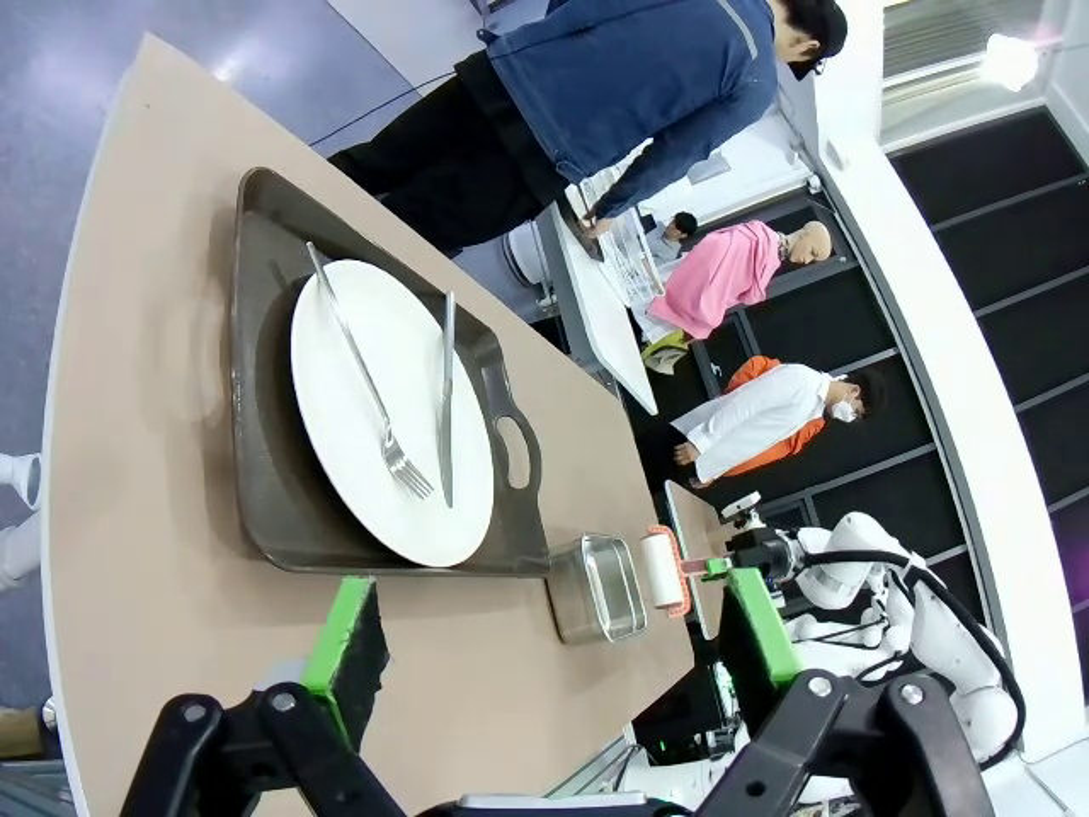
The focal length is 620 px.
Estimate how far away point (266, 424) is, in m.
0.351
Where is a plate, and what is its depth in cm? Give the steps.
Position in the image: (399, 336)
Edges: (327, 264), (455, 563)
Size in the image = √((455 - 327)² + (563 - 264)²) = 325 px
True size ≈ 24.8 cm
Distance = focal length × true size / size in the image = 620 × 24.8 / 325 = 47.3 cm
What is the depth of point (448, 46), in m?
2.741
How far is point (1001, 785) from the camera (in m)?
2.636
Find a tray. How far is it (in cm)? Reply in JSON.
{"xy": [296, 519], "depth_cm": 35.0}
